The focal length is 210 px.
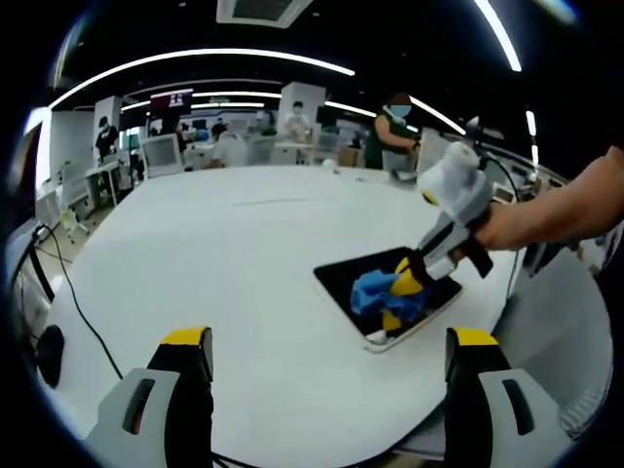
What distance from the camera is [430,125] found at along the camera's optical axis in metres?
4.741

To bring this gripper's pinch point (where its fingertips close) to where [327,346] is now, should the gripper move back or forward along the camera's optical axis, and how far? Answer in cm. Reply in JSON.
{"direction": "forward", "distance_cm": 7.9}

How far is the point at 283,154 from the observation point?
2844 millimetres

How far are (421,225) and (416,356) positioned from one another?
0.442 metres

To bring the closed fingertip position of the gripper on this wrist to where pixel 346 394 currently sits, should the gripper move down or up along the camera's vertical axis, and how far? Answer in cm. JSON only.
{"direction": "down", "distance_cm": 9.4}

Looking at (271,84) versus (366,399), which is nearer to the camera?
(366,399)

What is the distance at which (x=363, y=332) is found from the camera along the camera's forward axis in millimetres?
218

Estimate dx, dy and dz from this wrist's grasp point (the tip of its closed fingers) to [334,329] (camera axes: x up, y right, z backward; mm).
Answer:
(-54, 16, -101)

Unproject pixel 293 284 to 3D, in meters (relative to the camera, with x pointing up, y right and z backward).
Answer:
(-0.063, -0.042, -0.287)

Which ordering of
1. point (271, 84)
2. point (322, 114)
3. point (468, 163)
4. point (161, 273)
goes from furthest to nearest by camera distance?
point (271, 84)
point (322, 114)
point (161, 273)
point (468, 163)

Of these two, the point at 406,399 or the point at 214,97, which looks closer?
the point at 406,399

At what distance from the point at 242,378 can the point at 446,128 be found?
6744 millimetres

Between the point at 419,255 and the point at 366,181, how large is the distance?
0.838 m

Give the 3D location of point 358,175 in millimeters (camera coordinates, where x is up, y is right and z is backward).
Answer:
(387, 208, -1197)

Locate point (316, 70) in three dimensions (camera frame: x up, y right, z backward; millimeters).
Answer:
(4196, -183, -3901)

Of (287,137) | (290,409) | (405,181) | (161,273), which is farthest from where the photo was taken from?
(287,137)

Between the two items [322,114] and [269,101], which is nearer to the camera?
[322,114]

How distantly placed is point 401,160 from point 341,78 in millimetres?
4450

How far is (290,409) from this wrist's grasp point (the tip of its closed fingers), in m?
0.103

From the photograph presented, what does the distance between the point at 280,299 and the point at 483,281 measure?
15.73 inches

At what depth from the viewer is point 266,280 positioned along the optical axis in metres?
0.285

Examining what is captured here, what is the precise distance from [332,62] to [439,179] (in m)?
4.856

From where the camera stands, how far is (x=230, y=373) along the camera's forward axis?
0.505 feet

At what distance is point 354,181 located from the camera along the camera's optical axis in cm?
98.0

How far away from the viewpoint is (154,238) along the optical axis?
33.1 centimetres

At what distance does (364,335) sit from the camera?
21.5cm

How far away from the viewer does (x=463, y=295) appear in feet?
0.959
